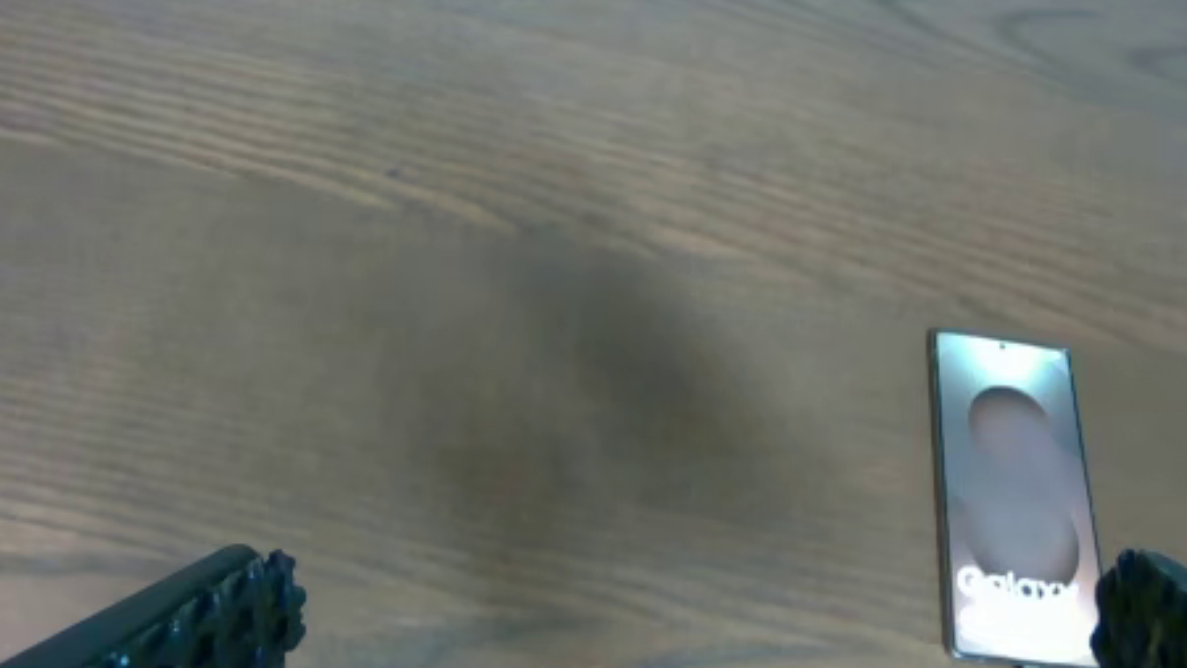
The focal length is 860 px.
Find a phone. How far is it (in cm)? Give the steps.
Location: (1016, 518)
Opposite edges: (1008, 343), (1025, 664)
Apparent size = √((1025 - 1008)² + (664 - 343)²) = 321 px
Physical size ≈ 15.8 cm
Depth = focal length × physical size / apparent size = 860 × 15.8 / 321 = 42.3 cm
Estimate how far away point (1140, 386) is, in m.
0.47
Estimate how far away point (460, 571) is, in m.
0.35
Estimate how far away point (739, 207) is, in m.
0.47
